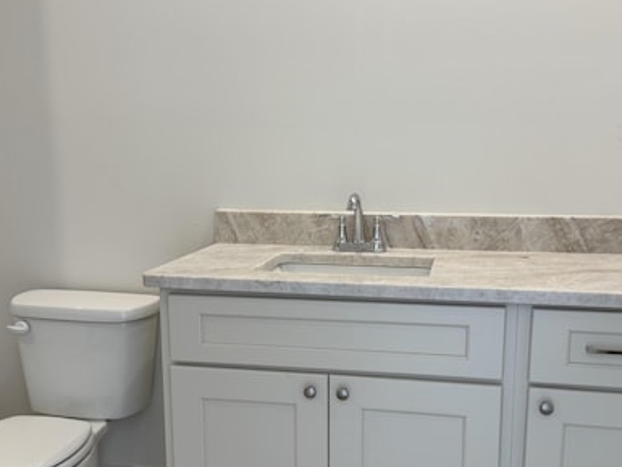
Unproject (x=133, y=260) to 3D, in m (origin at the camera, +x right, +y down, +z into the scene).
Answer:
(-0.54, 0.08, 2.29)

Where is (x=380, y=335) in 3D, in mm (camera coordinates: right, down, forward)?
(153, 224, 1646)

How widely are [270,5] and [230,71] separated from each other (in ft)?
0.68

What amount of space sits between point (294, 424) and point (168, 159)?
2.98ft

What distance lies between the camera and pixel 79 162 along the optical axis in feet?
7.47

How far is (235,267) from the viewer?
183 centimetres

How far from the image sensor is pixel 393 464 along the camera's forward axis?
5.52ft

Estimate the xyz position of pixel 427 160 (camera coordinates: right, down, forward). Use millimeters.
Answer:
(318, -197, 2079)

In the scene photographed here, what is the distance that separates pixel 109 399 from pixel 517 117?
1.39m

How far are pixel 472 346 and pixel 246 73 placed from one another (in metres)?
1.02

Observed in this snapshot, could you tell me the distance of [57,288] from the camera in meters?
2.35

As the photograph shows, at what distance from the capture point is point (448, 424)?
1645mm

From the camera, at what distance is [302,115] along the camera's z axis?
213 centimetres

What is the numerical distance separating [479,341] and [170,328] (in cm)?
71

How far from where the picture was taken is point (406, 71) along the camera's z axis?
205 centimetres

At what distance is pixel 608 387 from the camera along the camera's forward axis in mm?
1558

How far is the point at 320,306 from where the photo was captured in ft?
5.45

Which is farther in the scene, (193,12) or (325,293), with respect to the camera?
(193,12)

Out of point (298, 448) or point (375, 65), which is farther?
point (375, 65)

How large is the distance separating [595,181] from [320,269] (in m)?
0.76
